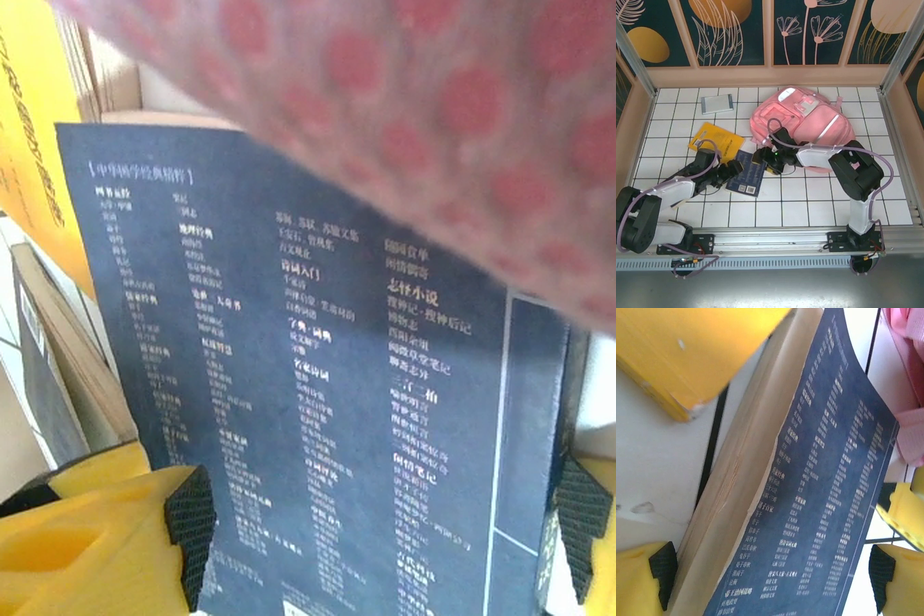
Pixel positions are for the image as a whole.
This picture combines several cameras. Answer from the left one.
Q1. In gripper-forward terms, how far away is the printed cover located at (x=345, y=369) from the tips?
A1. roughly 24 millimetres

